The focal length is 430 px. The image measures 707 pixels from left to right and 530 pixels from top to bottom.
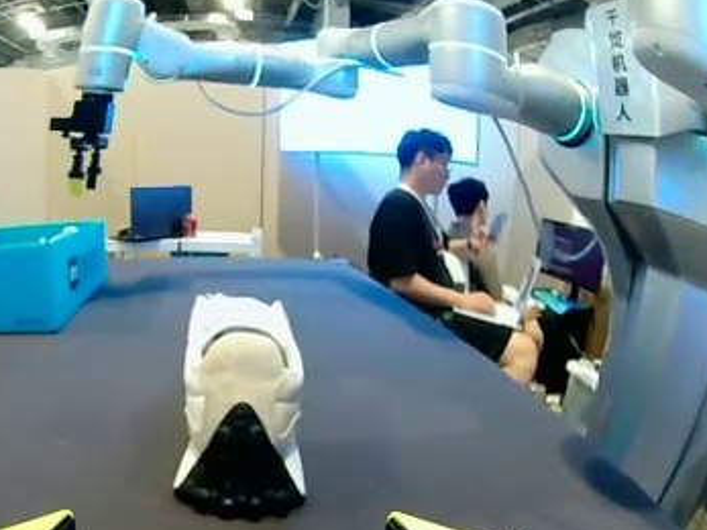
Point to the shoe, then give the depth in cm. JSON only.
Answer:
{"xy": [239, 396], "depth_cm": 24.4}

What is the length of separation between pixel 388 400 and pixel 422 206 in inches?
52.73

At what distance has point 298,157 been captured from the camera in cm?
245.1

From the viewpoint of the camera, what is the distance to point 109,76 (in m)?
0.606

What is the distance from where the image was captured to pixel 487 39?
0.572m

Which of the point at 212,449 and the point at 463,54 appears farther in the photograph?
the point at 463,54

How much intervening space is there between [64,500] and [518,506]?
35.3 cm

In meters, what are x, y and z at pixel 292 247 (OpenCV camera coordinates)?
(-0.359, -0.104, 2.556)

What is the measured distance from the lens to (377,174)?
2512 mm

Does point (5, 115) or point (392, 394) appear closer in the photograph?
point (392, 394)

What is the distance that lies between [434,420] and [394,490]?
13.2cm

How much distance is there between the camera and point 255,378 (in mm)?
251

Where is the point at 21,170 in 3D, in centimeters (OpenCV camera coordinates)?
(-207.2, -75.5, 217.1)

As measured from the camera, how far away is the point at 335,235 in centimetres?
248.6

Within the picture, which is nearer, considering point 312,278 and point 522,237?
point 312,278

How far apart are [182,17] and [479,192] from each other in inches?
159.52

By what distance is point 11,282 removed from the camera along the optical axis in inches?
18.81

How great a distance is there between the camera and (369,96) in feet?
6.905
